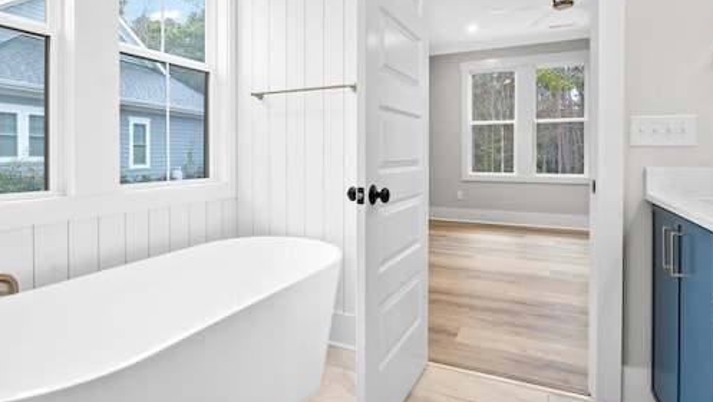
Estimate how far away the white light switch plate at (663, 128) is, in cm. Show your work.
Edges: (629, 130), (696, 130)
Actual span ≈ 26.4 cm
Apparent span = 696 − 629 = 67 px
Focal length ≈ 420 px
Depth = focal length × actual span ÷ apparent span = 420 × 26.4 ÷ 67 = 165.5 cm
